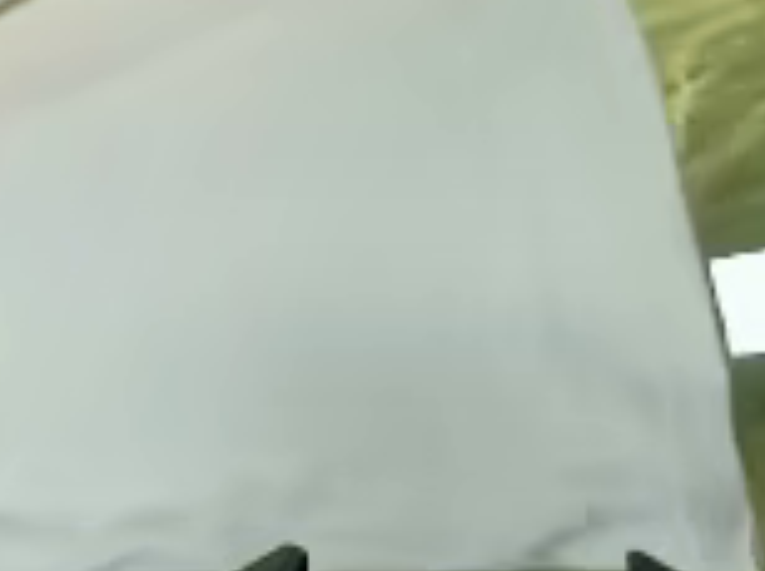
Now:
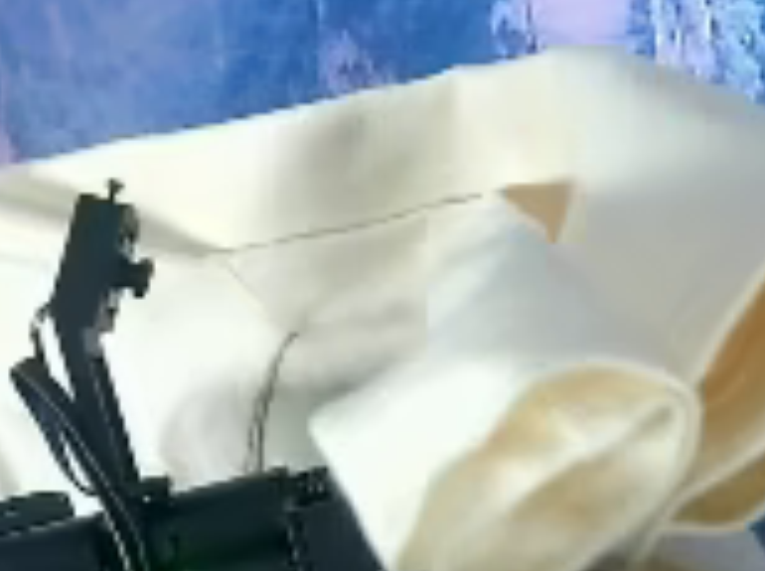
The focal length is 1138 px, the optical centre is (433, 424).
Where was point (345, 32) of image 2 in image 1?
out of view
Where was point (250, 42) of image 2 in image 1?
out of view
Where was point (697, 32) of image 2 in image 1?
out of view
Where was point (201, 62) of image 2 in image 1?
out of view
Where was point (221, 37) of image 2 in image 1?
out of view
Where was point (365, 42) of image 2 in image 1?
out of view
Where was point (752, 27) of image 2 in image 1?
out of view
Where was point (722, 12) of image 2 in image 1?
out of view
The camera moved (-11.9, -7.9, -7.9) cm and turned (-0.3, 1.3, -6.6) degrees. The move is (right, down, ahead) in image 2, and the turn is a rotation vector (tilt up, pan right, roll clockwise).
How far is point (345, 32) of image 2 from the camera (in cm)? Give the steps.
In image 1: out of view, so can't triangulate
Depth ≈ 47.1 cm
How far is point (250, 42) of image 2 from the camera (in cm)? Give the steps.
In image 1: out of view, so can't triangulate
Depth ≈ 49.6 cm
